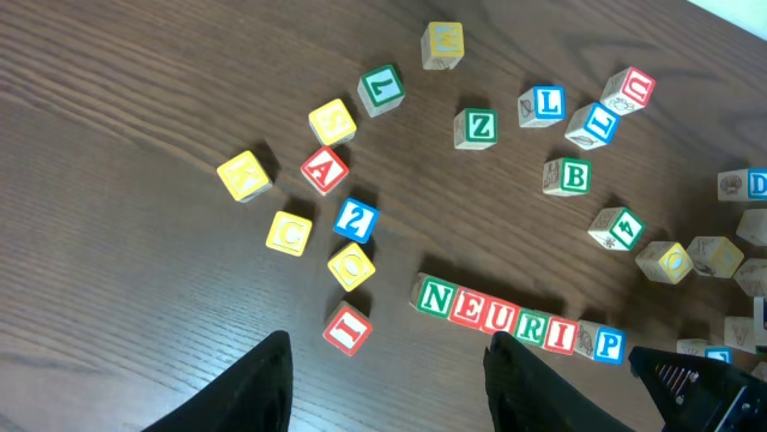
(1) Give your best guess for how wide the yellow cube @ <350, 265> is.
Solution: 3.0 centimetres wide.
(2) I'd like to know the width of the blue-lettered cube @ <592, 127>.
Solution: Approximately 4.2 centimetres.
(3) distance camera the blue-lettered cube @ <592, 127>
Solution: Maybe 35.8 centimetres.
